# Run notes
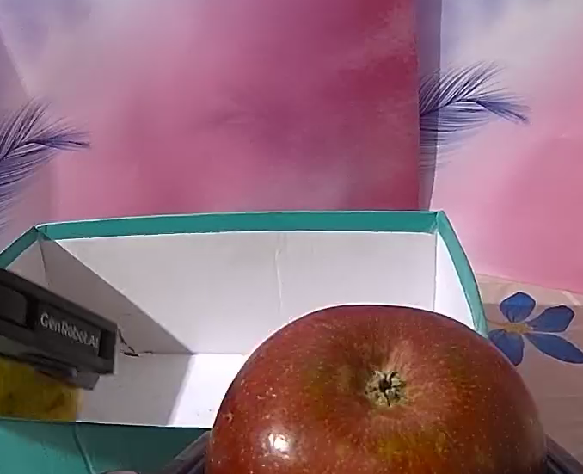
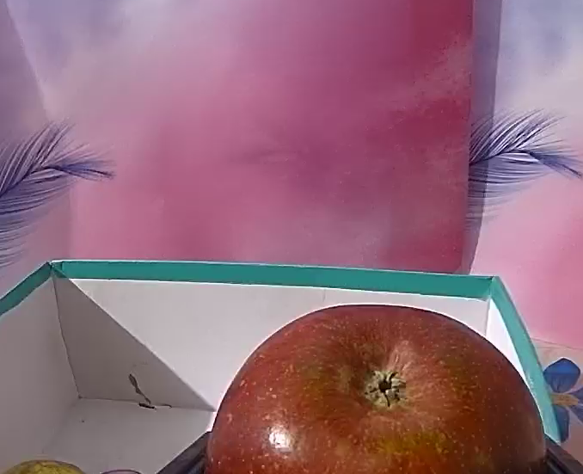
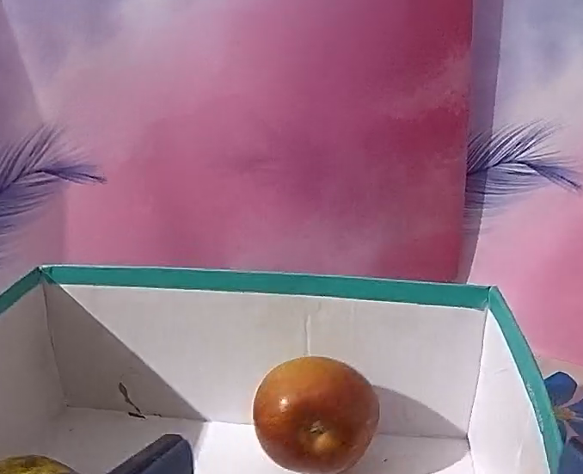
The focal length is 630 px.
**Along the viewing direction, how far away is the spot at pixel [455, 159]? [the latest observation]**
46.2 centimetres

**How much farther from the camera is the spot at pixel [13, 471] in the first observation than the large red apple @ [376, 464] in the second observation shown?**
15.5 centimetres

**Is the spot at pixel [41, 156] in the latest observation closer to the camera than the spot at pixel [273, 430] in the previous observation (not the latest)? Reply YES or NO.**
NO

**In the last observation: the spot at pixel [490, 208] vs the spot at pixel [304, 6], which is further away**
the spot at pixel [490, 208]

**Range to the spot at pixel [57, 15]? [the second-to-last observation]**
40.7 centimetres

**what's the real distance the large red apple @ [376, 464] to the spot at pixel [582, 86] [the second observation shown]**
42.0 centimetres

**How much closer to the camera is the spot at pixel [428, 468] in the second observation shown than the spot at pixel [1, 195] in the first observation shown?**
38.5 centimetres

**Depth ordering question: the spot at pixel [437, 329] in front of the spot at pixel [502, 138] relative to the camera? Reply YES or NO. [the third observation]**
YES

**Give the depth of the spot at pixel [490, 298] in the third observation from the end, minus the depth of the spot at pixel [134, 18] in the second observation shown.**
8.3 centimetres

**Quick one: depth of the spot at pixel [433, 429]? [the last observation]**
38.0 centimetres

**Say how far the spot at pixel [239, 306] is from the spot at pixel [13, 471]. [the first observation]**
21.6 centimetres

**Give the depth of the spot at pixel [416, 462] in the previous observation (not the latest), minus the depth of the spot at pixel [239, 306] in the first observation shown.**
-34.6 centimetres

